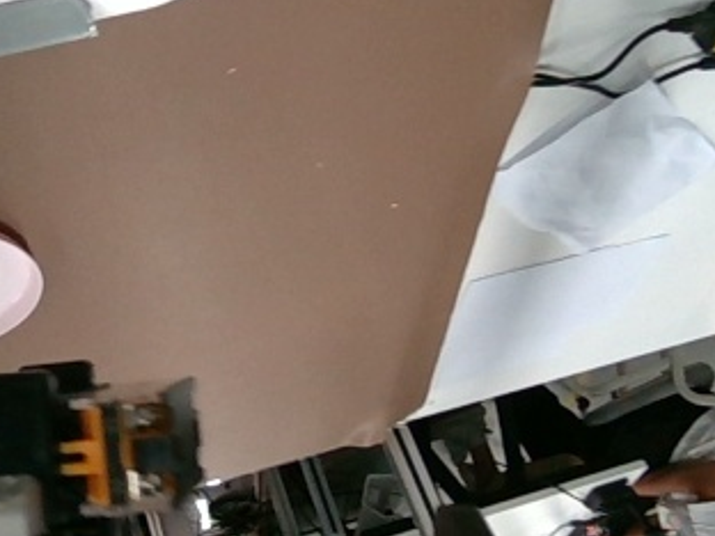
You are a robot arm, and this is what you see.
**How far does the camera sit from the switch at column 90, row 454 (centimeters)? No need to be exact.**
I'd estimate 28 cm.

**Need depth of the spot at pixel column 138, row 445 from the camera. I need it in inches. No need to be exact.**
Depth: 11 in.

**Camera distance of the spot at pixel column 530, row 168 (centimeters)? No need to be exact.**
Somewhere near 99 cm.

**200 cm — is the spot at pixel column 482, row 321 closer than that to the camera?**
yep

